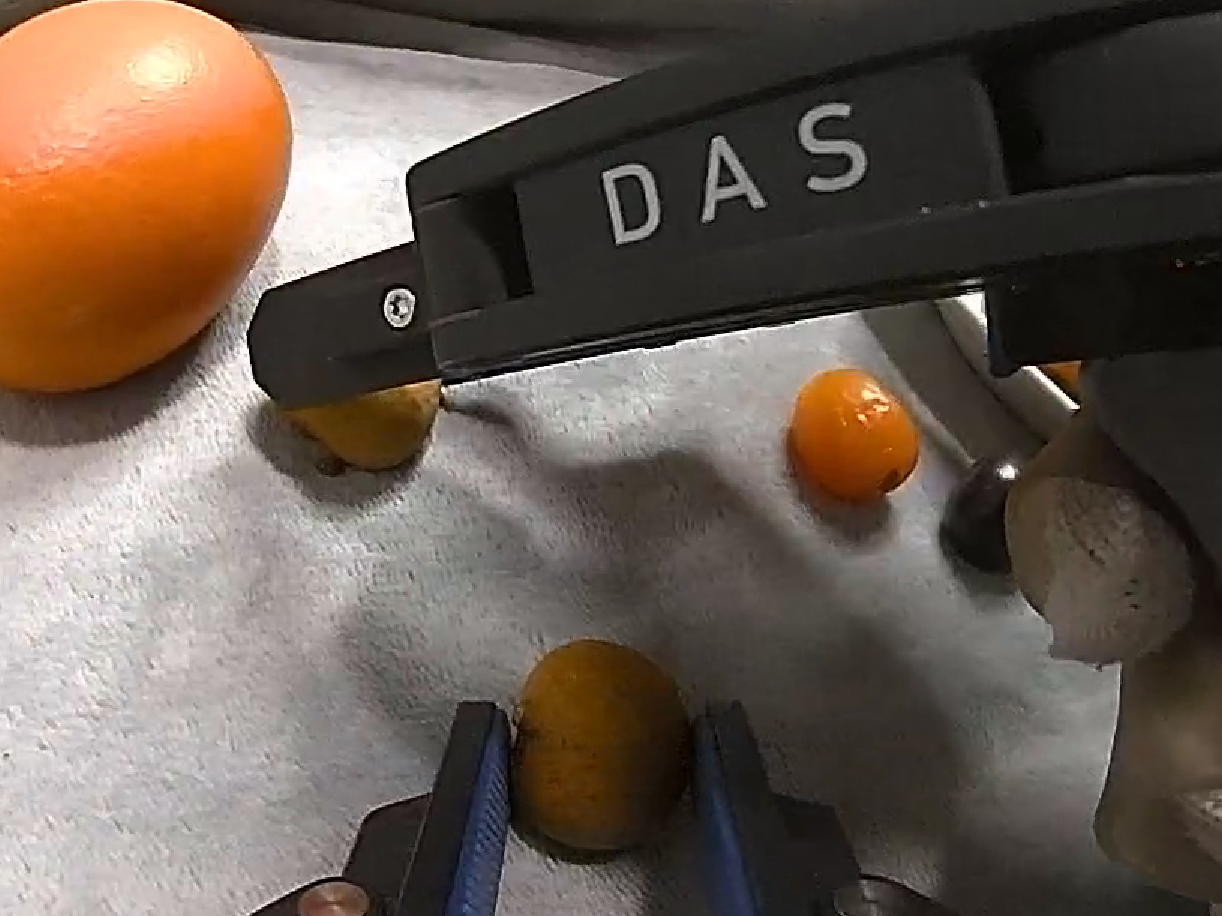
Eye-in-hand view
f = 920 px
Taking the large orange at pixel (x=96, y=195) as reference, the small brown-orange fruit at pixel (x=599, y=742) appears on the right side in the photo.
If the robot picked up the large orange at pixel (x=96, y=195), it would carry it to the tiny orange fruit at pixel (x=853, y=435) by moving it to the right in the frame.
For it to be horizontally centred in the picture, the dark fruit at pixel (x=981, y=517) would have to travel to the left.
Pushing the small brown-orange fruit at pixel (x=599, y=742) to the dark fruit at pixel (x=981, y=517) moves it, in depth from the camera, farther
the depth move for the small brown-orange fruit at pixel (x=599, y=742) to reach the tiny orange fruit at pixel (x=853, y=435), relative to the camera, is farther
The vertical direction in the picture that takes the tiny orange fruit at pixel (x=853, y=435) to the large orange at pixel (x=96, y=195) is up.
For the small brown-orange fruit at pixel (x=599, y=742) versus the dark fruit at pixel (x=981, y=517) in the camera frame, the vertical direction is down.
